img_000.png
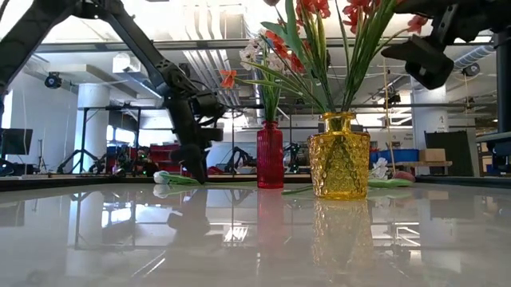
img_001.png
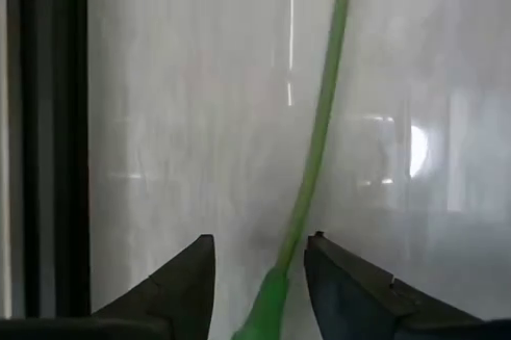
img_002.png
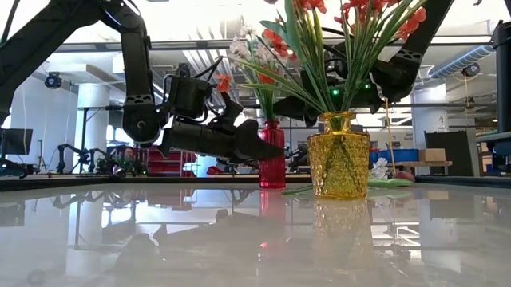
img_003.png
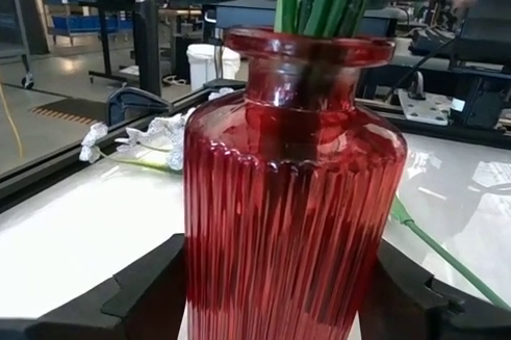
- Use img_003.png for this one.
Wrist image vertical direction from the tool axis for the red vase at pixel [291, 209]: Up
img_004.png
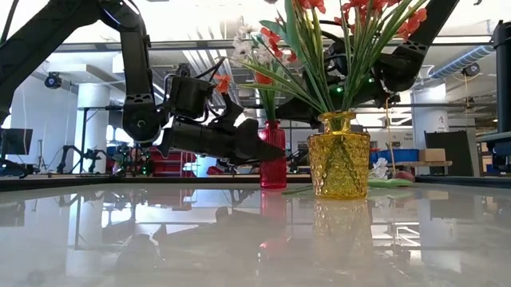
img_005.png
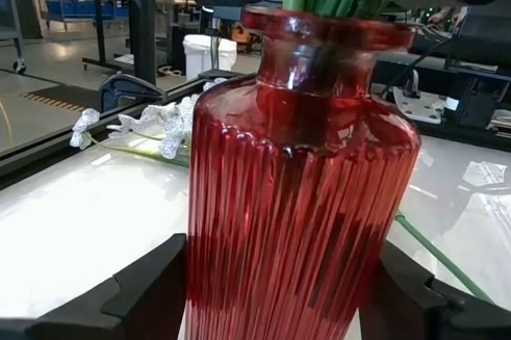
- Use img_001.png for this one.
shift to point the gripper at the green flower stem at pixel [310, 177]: 1.6 centimetres to the right; 2.1 centimetres up
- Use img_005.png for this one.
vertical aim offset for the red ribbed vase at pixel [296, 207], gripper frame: 2.8 centimetres up
